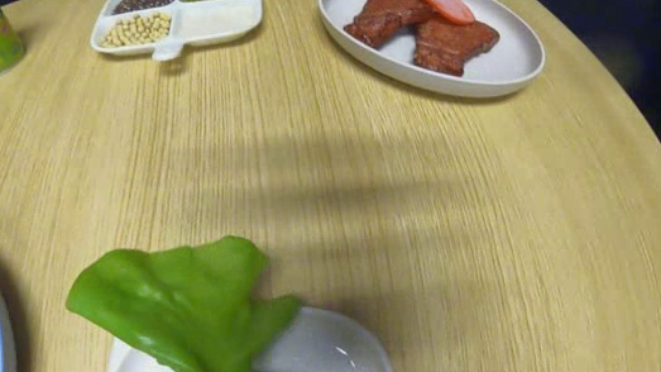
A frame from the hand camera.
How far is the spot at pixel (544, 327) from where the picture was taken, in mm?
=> 208 mm
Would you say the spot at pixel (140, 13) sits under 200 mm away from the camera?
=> No
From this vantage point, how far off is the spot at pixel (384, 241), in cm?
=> 23.3 cm
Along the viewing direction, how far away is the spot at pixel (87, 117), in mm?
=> 280 mm
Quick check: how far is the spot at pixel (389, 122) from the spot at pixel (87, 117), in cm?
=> 22.7 cm
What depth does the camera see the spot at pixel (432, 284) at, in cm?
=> 21.9 cm
